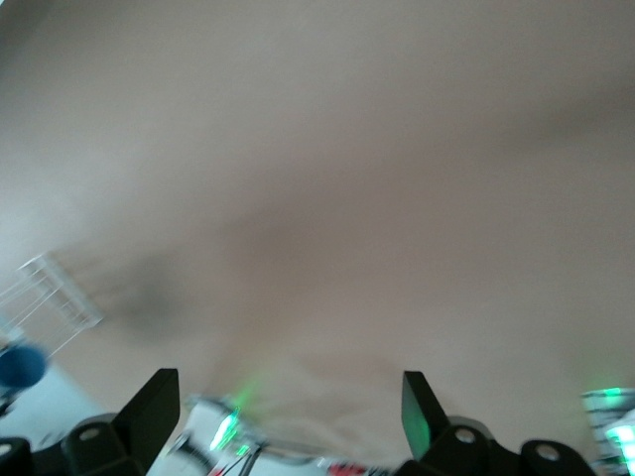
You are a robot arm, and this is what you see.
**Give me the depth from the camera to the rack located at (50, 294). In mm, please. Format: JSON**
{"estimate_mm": 1081}

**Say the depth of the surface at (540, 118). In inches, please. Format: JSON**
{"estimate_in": 16.9}

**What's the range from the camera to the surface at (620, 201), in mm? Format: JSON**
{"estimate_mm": 446}

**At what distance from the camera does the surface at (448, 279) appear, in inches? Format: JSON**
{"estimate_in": 23.2}

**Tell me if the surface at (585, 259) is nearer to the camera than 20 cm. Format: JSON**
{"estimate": false}

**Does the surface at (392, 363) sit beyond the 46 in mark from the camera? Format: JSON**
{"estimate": false}

